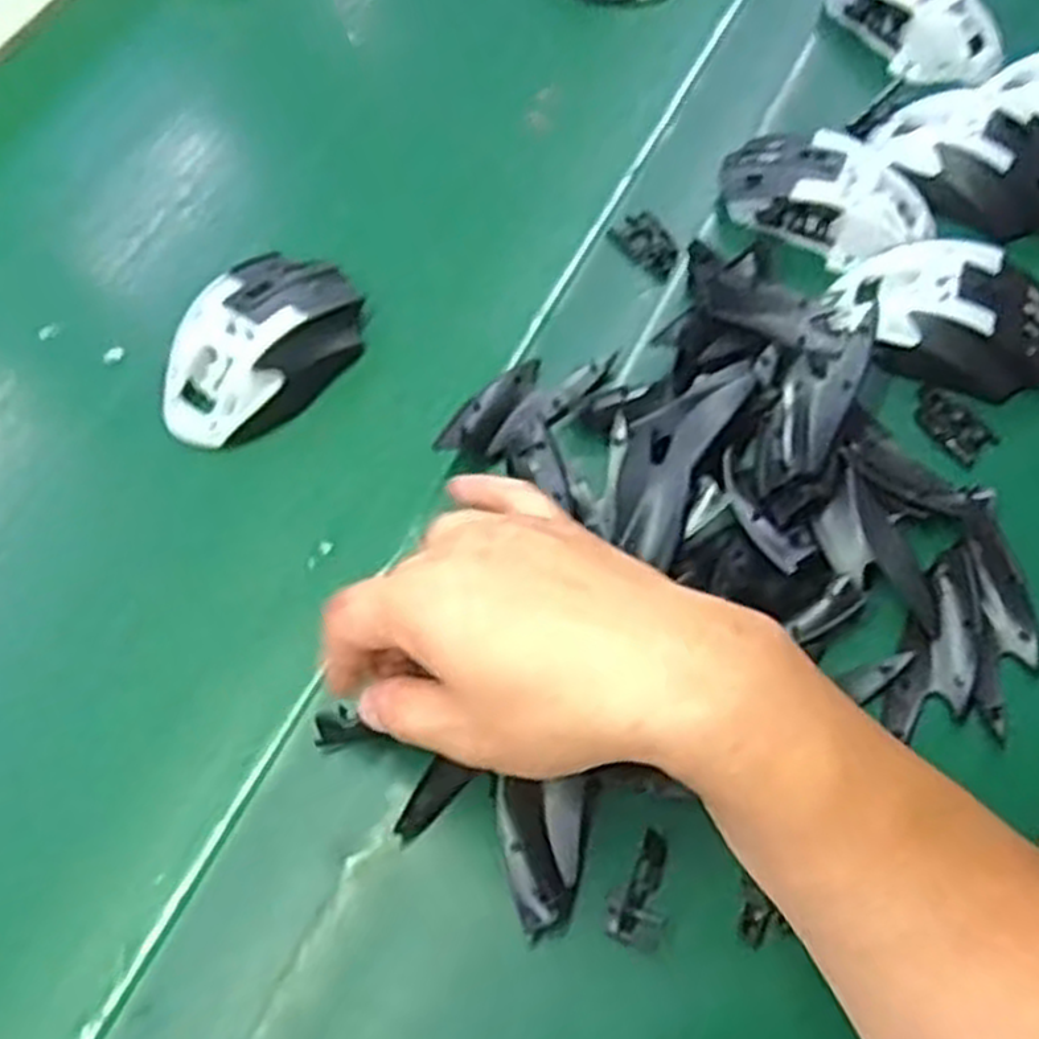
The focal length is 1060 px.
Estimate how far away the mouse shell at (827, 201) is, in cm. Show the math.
Edge pixels: (741, 146), (932, 238)
Real size ~ 11.5 cm
Apparent size = sqrt((932 - 741)**2 + (238 - 146)**2) = 212 px
Distance from the camera = focal length * real size / apparent size = 1060 * 11.5 / 212 = 57.5 cm
